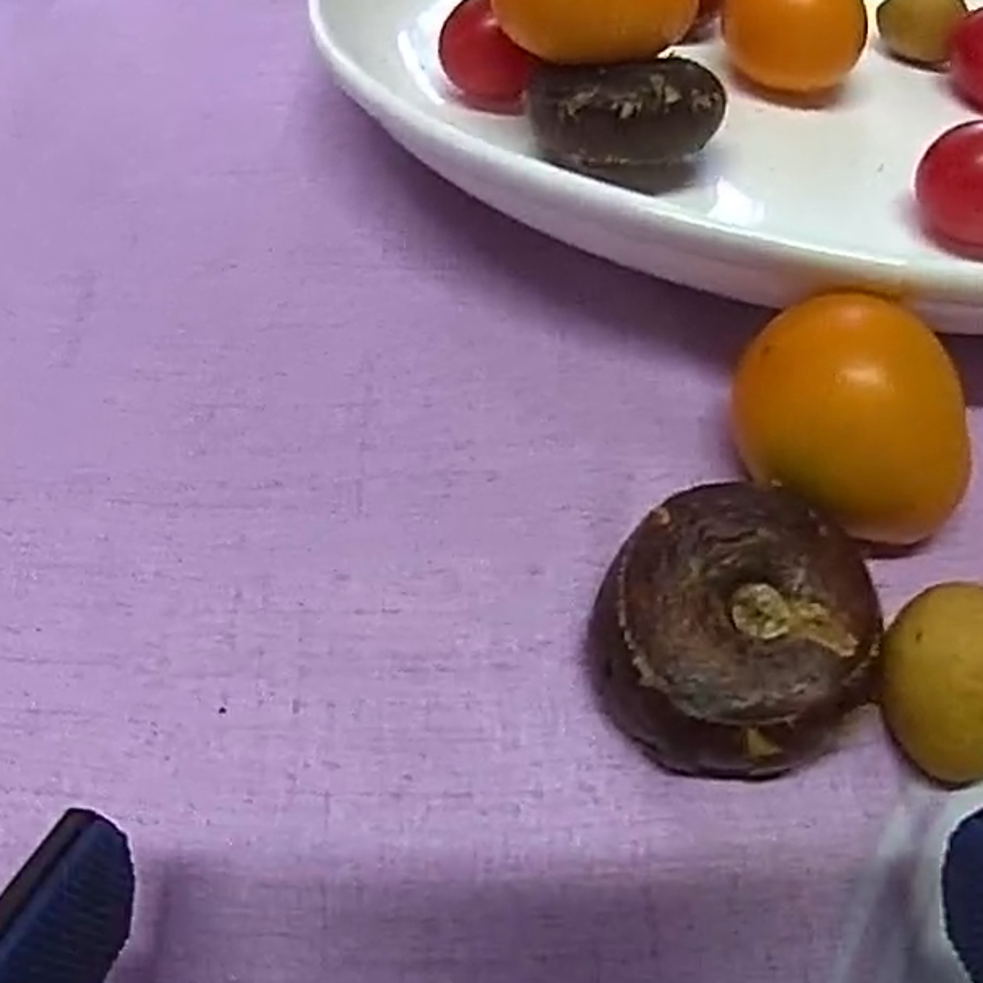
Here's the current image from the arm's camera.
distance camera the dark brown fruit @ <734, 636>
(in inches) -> Roughly 5.2in.
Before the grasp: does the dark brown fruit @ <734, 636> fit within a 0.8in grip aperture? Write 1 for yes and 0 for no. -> 0
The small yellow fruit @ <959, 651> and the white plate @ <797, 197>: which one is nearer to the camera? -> The small yellow fruit.
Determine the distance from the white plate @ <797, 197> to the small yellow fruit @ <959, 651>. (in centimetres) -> Roughly 12.2cm.
